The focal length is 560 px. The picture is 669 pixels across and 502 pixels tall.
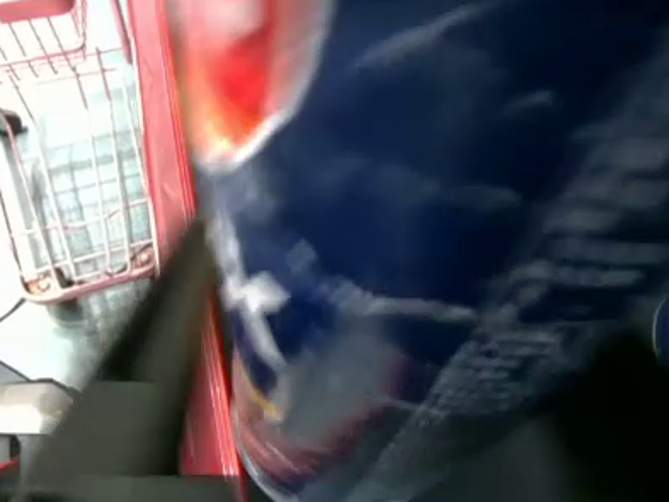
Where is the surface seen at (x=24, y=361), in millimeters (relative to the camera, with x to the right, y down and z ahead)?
(-594, 212, 1053)

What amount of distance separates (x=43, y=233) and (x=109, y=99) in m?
0.363

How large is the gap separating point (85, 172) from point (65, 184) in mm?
50

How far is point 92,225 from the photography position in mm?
1145

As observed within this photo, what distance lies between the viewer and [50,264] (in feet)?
3.596

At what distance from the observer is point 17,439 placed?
0.817 m

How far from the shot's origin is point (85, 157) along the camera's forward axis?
4.052 feet

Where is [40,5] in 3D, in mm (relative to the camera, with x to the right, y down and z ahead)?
(-313, -260, 573)

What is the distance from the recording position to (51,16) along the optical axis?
58.5cm

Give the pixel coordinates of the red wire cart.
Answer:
[63, 152]

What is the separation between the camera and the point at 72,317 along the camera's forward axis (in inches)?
42.93

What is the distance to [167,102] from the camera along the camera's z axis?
0.806 ft

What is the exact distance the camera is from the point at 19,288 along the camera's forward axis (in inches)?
42.78
